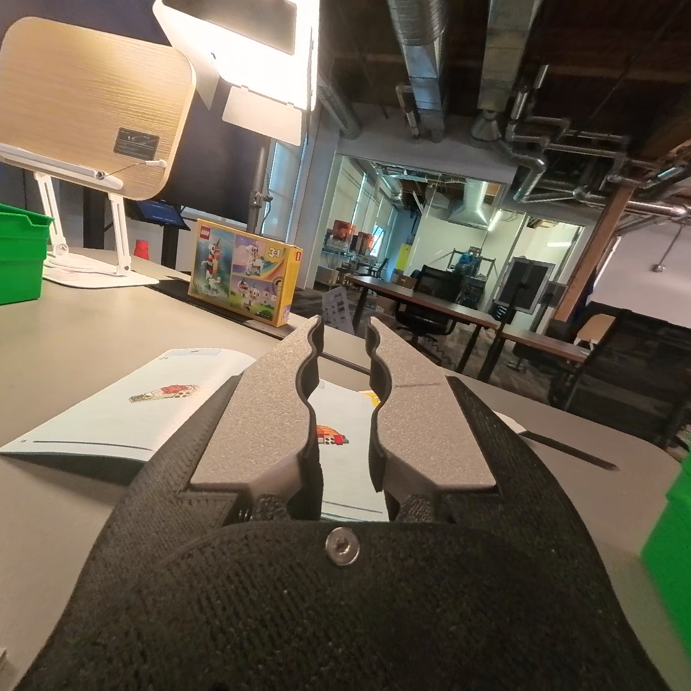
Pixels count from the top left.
The spot at (x=183, y=161) appears at a camera distance of 1.5 metres.
The scene depth at the spot at (x=591, y=8) is 2.5 metres.
Comparing the spot at (x=311, y=442) and the spot at (x=554, y=216), the more distant object is the spot at (x=554, y=216).
In this image, the depth of the spot at (x=98, y=400) is roughly 0.2 metres.
The estimated distance from the spot at (x=534, y=368) to the spot at (x=183, y=161) is 4.9 metres.
